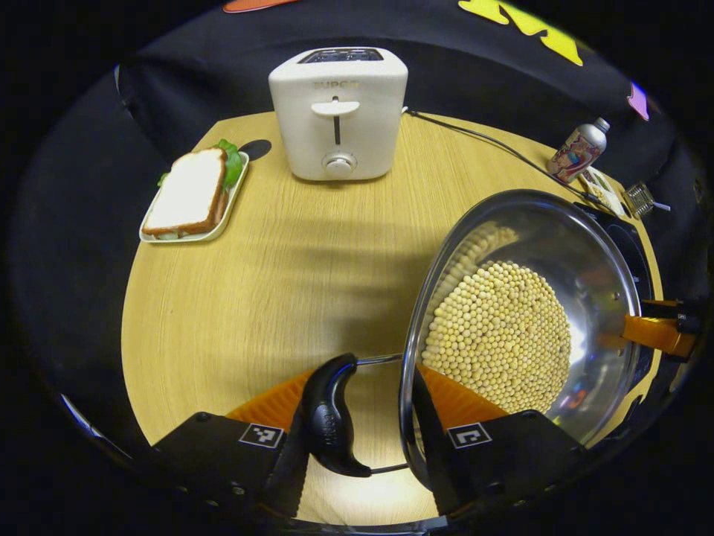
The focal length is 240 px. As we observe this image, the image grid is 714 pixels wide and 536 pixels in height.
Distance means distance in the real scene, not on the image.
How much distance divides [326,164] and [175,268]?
7.48 inches

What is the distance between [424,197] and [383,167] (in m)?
0.05

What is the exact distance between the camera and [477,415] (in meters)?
0.07

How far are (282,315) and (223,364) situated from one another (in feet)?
0.24

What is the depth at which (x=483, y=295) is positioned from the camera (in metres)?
0.18

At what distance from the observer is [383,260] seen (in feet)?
0.64

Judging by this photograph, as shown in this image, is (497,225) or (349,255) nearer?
(497,225)

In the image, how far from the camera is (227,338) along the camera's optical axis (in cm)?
16.8

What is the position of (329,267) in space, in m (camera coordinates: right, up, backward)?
(-0.022, 0.000, -0.193)

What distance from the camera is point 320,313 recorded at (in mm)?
179

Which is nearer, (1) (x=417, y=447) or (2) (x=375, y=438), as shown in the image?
(1) (x=417, y=447)

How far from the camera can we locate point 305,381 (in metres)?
0.12

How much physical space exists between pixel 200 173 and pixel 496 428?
308 mm

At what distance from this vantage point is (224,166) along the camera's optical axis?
0.663 ft

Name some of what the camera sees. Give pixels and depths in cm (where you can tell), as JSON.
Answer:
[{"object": "steel pot", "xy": [590, 245]}, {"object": "white toaster", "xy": [338, 112], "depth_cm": 13.9}, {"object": "plate", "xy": [219, 231], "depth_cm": 19.4}, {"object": "bottle", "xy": [576, 152]}, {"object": "black induction cooktop", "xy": [631, 245]}]

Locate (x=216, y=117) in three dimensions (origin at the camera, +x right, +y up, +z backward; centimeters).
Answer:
(-28.2, 33.1, -31.3)

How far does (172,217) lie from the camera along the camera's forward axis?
0.17 m

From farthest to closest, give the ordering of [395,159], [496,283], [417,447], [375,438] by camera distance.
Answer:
[395,159]
[496,283]
[375,438]
[417,447]
